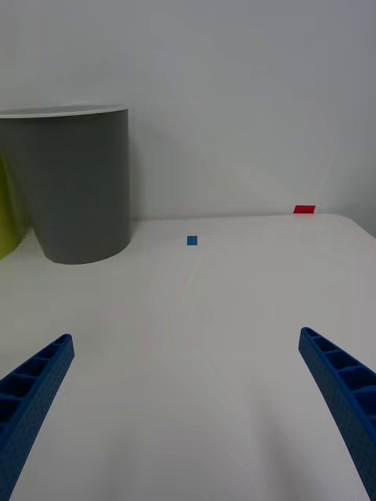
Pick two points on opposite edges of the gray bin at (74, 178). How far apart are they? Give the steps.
Actual span ≈ 27.8 cm
Edges: (63, 106), (66, 263)
Apparent span = √((66 - 63)² + (263 - 106)²) = 157 px
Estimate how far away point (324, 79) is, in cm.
54.4
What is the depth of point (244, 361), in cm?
32.6
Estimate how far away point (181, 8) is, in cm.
48.3
